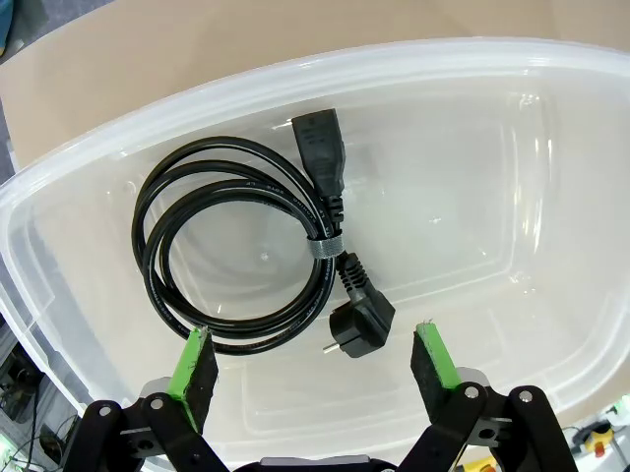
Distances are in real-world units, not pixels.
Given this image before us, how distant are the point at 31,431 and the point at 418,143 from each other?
1353 millimetres

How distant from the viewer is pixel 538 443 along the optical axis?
0.068 metres

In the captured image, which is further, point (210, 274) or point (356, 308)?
point (210, 274)

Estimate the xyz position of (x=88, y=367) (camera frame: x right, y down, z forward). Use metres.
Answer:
(-0.127, 0.070, 0.165)

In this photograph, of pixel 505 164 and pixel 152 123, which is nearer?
pixel 152 123

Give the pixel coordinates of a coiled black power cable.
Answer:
(245,246)

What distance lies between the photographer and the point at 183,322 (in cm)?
24.4

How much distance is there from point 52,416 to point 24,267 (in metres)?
1.730

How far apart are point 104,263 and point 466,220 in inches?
9.56

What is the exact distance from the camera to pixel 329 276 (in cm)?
20.2

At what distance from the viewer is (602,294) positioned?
0.560 ft

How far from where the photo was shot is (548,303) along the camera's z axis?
22.3cm

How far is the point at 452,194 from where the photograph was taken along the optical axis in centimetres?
21.8

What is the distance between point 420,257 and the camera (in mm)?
241

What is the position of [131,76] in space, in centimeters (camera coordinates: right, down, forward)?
(-11.0, -10.2, 18.1)

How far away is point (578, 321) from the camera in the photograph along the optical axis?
0.636 ft

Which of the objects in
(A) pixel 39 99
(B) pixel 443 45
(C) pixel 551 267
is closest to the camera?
(B) pixel 443 45

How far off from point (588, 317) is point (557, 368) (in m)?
0.040
